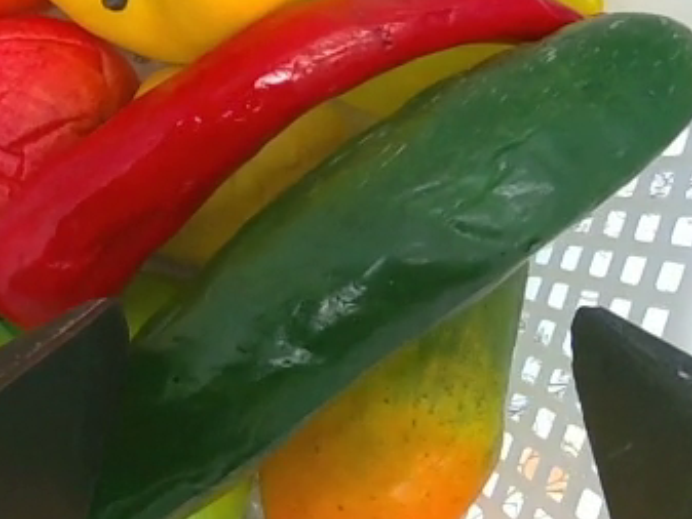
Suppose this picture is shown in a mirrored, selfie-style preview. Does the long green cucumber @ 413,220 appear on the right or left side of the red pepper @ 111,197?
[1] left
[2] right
1
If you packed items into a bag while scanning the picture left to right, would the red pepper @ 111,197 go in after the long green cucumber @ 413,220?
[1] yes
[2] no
2
